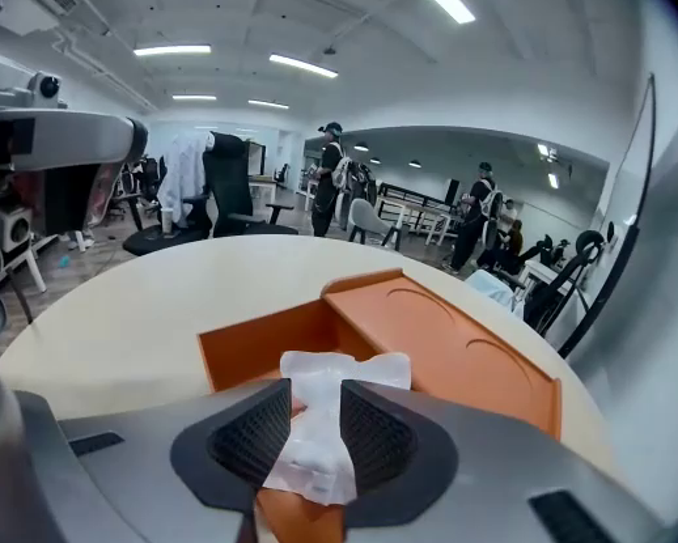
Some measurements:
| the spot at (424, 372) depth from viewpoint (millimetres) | 139 |
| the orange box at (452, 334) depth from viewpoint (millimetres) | 188 |
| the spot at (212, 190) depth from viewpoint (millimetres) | 1095 |
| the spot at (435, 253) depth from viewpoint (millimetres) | 3687 |
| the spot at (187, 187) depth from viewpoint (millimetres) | 1112 |
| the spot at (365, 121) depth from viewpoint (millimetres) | 3933 |
